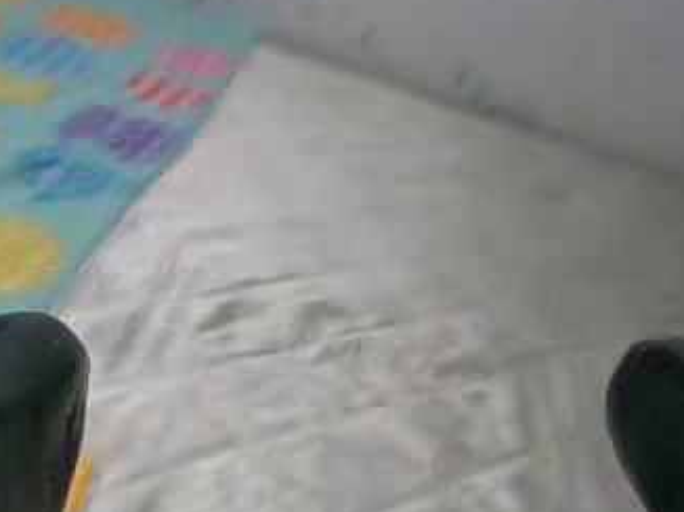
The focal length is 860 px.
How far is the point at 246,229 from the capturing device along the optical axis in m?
0.943

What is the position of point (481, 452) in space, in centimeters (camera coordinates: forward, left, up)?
(73.3, -11.9, -16.9)

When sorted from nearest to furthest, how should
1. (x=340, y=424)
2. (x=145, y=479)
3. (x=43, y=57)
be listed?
(x=145, y=479), (x=340, y=424), (x=43, y=57)

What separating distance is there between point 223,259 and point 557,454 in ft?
1.225

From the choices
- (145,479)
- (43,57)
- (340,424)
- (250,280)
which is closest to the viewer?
(145,479)

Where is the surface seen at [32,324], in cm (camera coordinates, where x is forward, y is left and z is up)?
(9.5, 3.5, -0.8)

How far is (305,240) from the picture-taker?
3.175 ft

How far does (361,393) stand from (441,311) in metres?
0.199

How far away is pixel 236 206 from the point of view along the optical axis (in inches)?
38.51

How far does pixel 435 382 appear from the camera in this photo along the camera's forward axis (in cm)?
80.1

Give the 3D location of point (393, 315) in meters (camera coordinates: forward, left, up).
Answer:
(0.886, -0.052, -0.063)

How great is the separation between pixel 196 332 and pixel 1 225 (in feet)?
0.707

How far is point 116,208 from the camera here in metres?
0.888

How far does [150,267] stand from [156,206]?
0.402 feet

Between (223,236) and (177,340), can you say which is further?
(223,236)

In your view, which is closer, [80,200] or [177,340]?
[177,340]

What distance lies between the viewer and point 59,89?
1.092 meters

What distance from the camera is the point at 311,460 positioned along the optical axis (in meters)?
0.656

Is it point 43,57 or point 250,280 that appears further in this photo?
point 43,57

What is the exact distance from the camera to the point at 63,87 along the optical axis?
1103 millimetres

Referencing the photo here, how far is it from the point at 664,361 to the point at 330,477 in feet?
1.890

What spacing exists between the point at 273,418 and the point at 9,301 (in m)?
0.240

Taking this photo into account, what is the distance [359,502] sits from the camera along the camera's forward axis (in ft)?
2.076
